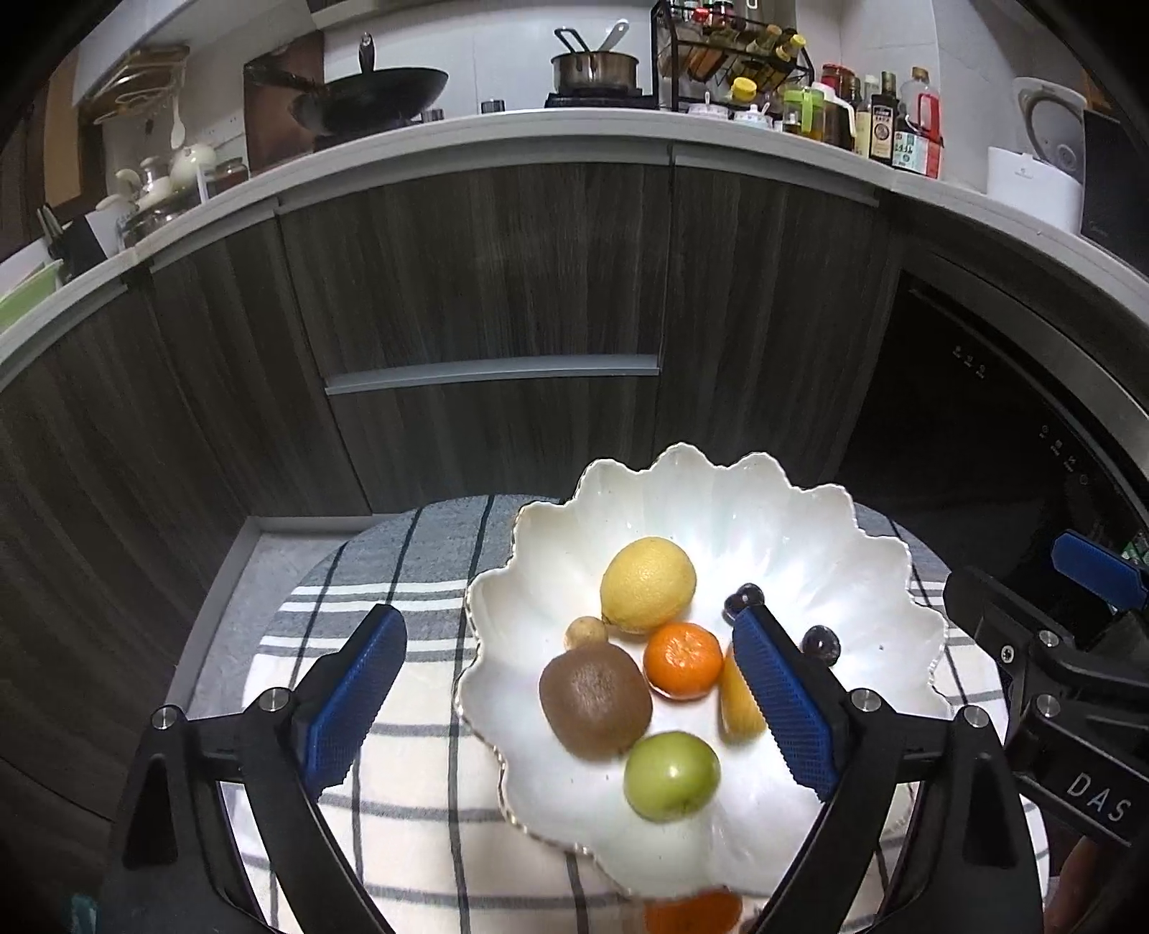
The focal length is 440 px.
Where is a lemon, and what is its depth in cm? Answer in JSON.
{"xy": [648, 584], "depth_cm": 24.6}
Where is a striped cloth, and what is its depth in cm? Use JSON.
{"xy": [388, 805], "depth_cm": 19.2}
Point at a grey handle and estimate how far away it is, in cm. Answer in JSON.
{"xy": [492, 374], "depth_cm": 69.3}
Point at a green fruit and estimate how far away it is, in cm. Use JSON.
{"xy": [672, 774], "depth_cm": 16.9}
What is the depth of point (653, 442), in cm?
79.8
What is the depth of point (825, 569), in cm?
27.2
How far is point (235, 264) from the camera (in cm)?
50.5
